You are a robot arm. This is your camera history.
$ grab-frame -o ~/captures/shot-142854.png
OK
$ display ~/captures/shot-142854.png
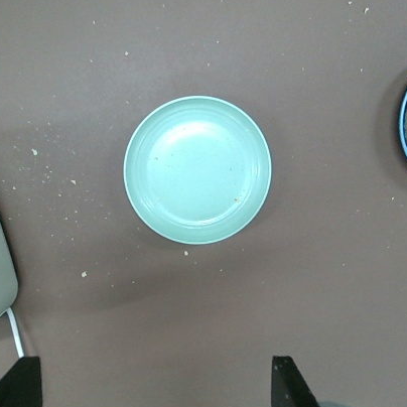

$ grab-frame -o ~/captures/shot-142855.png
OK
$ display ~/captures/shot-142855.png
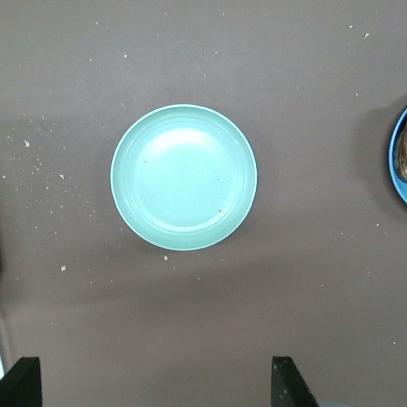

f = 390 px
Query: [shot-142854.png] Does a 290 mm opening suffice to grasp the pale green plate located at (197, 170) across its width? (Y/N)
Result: Y
